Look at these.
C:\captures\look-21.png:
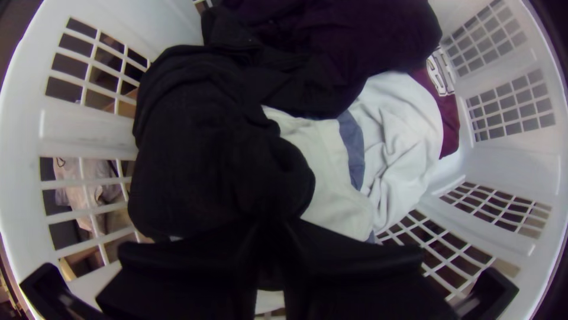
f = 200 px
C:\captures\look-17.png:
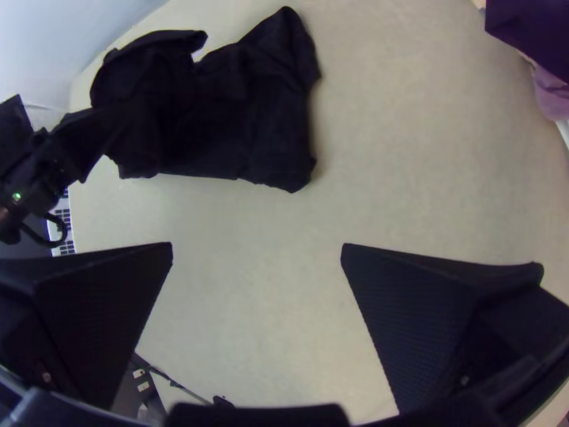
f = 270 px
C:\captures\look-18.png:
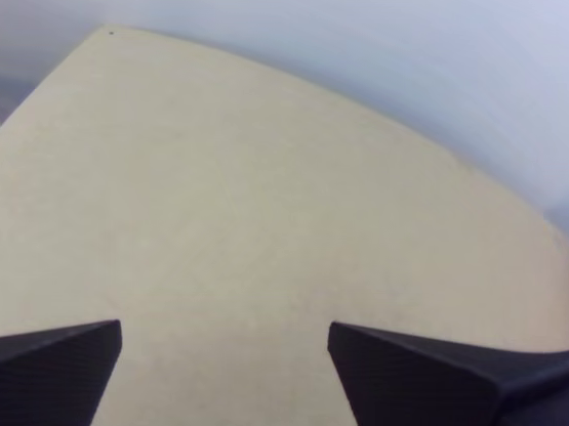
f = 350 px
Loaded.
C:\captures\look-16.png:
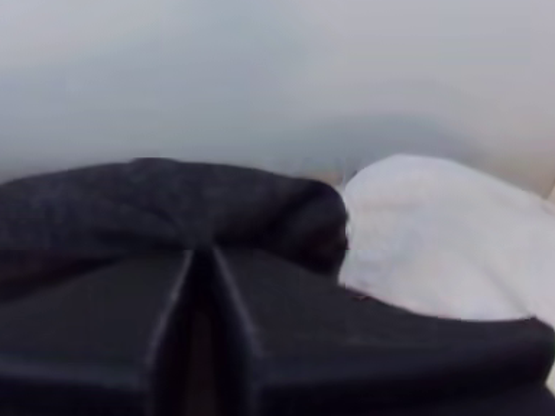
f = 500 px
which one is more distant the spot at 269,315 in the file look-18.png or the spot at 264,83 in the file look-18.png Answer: the spot at 264,83 in the file look-18.png
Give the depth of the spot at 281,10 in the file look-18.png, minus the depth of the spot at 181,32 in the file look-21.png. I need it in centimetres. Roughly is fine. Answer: 22 cm
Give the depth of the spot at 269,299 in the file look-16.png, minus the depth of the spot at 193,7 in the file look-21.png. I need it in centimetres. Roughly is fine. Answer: -13 cm
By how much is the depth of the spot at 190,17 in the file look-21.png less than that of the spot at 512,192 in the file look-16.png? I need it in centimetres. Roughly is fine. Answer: 17 cm
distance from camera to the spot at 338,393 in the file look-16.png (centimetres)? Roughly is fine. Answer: 4 cm
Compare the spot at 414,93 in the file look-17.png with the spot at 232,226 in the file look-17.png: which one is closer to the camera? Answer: the spot at 414,93 in the file look-17.png
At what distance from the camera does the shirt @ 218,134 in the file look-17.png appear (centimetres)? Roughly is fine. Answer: 29 cm
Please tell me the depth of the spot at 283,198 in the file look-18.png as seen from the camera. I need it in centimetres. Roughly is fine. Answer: 34 cm
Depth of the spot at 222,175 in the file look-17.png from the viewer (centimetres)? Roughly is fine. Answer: 30 cm
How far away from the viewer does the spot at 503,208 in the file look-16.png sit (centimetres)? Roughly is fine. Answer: 36 cm
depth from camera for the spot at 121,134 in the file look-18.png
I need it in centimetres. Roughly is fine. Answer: 32 cm
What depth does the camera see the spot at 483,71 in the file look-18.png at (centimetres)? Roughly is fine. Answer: 45 cm
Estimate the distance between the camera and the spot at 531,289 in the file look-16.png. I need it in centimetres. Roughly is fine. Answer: 31 cm
